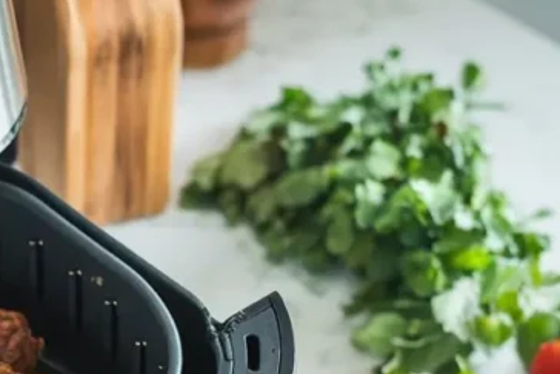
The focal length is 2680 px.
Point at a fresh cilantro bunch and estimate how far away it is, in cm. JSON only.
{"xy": [396, 228], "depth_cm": 115.9}
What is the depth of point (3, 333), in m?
1.020
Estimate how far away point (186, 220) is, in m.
1.232
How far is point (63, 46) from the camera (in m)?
1.146
